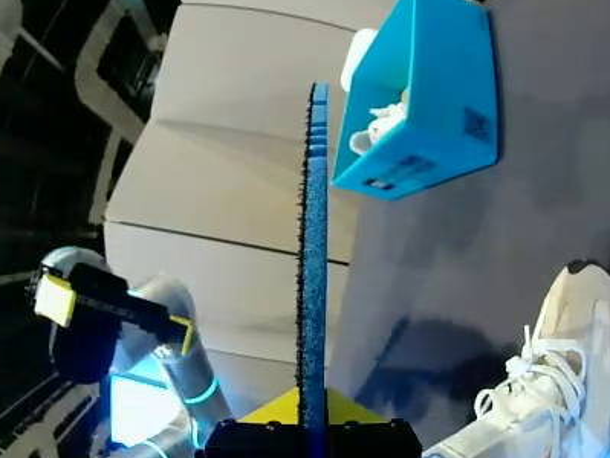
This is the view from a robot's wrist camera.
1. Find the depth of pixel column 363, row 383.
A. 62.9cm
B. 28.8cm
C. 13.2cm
A
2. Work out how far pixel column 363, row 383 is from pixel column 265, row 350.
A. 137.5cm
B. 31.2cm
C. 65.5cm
A
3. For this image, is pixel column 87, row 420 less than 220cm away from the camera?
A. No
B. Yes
A
